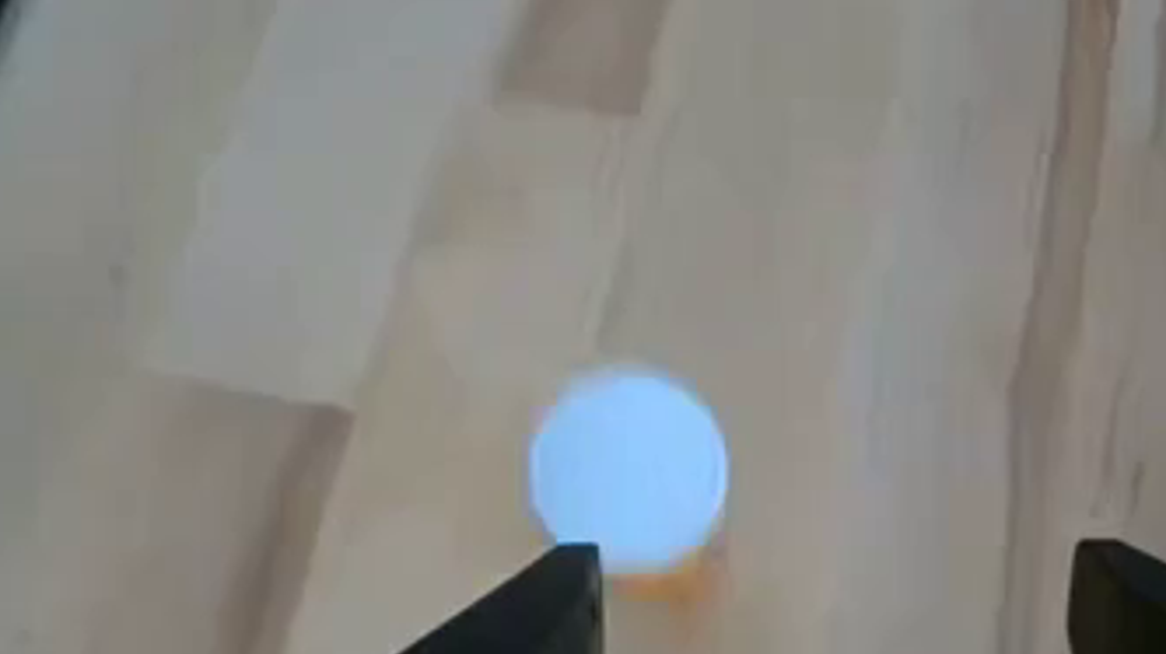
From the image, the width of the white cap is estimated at 2.5 centimeters.
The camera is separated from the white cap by 14.9 centimeters.
